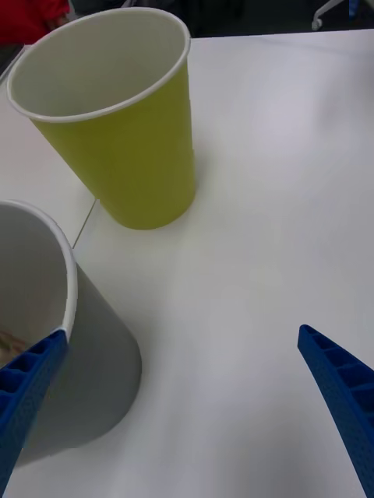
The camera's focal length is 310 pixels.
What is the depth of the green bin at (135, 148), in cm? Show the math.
True span ≈ 17.5 cm
Edge pixels: (32, 122), (190, 117)
Apparent span = √((190 − 32)² + (122 − 117)²) = 158 px
Depth = focal length × true span / apparent span = 310 × 17.5 / 158 = 34.3 cm
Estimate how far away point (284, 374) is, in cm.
35.1
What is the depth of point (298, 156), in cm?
50.0
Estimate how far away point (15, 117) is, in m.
0.698
